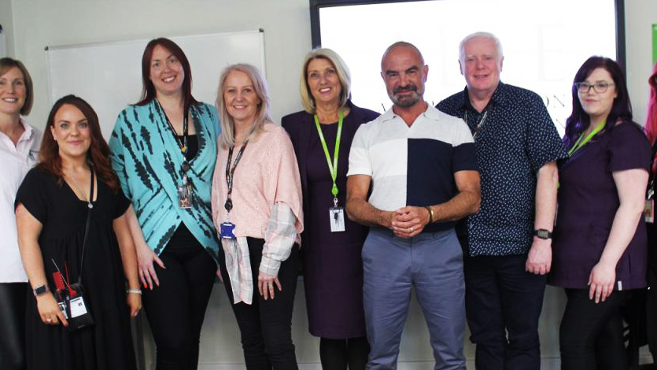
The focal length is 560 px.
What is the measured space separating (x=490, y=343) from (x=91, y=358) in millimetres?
1654

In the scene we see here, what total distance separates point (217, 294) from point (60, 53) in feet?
5.44

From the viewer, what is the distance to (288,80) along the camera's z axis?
125 inches

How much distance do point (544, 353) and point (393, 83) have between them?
1901 millimetres

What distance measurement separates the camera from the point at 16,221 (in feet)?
7.41

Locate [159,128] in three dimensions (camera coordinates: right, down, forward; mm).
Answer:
(-707, -235, 2385)

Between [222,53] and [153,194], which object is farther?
[222,53]

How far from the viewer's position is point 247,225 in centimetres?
225

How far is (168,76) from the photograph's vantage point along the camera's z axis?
2416mm

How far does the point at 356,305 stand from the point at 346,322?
83 mm

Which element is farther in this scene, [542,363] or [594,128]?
[542,363]

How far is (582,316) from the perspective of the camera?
2.24 meters

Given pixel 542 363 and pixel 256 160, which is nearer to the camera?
pixel 256 160

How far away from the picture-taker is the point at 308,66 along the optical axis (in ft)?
7.84

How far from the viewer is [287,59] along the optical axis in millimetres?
3160

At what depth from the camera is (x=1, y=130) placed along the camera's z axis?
2430mm

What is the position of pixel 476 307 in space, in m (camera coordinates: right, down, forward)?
(0.65, 0.54, 2.45)

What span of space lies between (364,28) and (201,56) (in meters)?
0.92

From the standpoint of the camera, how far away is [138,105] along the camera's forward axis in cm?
243

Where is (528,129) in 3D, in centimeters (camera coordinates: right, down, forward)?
(81, -22, 227)

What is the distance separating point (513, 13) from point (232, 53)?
153 cm
